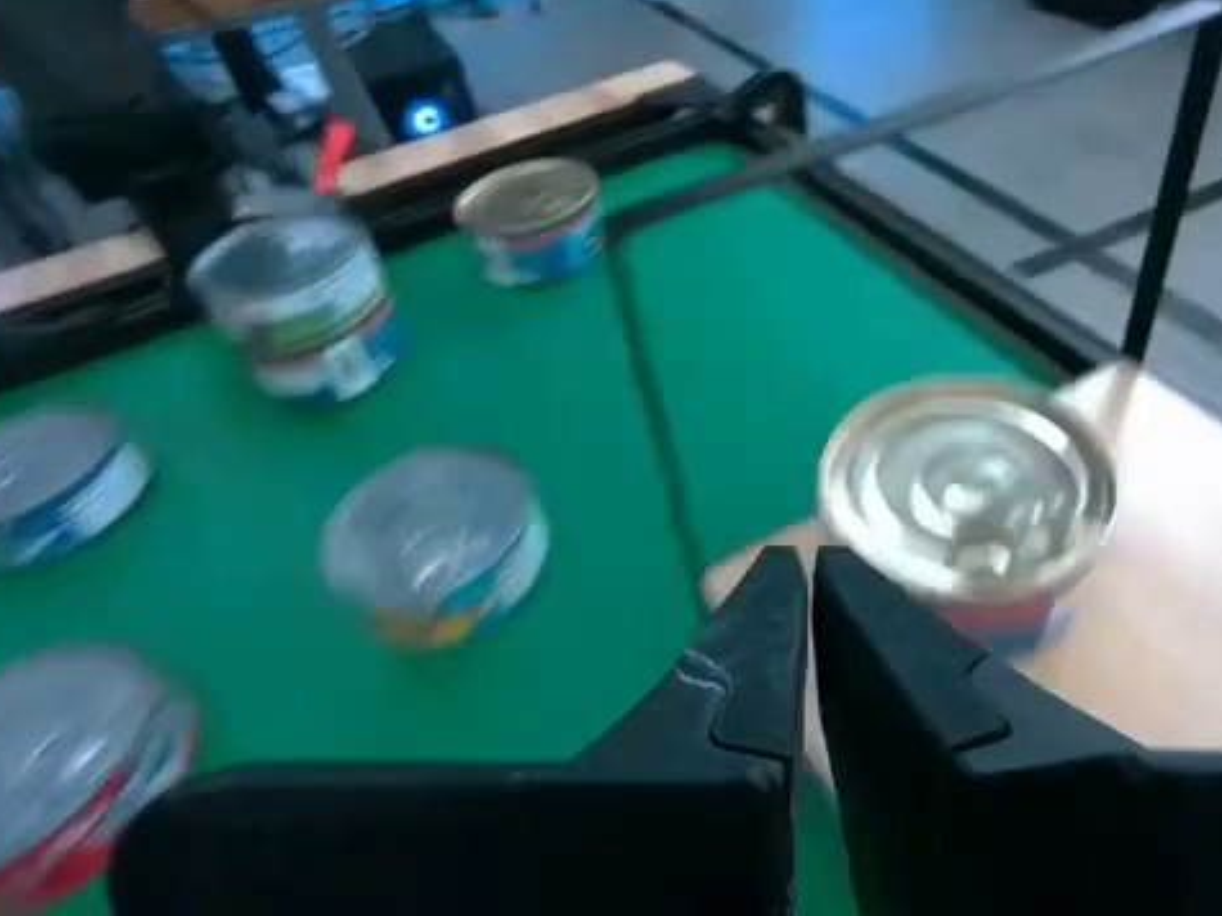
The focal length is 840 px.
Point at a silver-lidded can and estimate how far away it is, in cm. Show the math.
Position in the image: (966, 469)
Opposite edges: (847, 415), (1087, 566)
Apparent size = √((1087 − 847)² + (566 − 415)²) = 284 px
Physical size ≈ 7.7 cm
Distance = focal length × physical size / apparent size = 840 × 7.7 / 284 = 22.8 cm
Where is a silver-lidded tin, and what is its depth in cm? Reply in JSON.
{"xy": [63, 739], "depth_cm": 28.5}
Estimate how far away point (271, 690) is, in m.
0.329
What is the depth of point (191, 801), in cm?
3.4
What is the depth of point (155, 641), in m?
0.353
